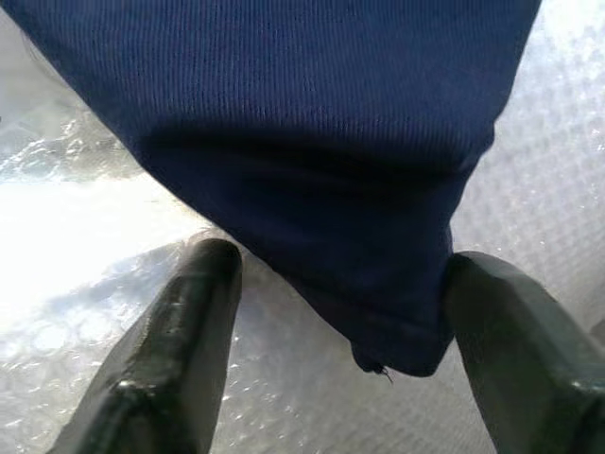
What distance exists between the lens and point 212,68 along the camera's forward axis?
0.065 meters

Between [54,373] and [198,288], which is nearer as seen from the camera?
[198,288]

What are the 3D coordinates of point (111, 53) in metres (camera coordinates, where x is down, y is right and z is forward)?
(-0.029, -0.033, 0.064)

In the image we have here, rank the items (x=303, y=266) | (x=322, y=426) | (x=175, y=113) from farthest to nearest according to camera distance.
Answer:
(x=322, y=426), (x=303, y=266), (x=175, y=113)

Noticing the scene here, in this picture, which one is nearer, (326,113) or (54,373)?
(326,113)

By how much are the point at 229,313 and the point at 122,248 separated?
43 millimetres

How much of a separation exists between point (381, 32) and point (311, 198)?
3.3 cm

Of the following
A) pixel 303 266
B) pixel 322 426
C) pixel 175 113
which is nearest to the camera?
pixel 175 113

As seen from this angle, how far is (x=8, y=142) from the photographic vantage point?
88mm

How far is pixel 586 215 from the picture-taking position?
0.539 feet

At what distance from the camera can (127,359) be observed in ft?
0.193

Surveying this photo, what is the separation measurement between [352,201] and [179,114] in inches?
1.44

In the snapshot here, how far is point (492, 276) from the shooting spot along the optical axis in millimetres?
79

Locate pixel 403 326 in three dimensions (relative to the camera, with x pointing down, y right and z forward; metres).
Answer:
(0.026, 0.025, 0.100)

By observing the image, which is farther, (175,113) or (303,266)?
(303,266)

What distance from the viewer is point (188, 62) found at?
2.54 inches

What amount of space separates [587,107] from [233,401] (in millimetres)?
166

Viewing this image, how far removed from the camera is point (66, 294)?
100mm

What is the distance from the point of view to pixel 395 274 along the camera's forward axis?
0.090 metres

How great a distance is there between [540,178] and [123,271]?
0.149m

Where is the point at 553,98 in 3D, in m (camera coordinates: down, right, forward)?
(-0.048, 0.093, 0.144)

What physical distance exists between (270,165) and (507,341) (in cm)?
5.3

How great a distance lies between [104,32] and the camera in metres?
0.064
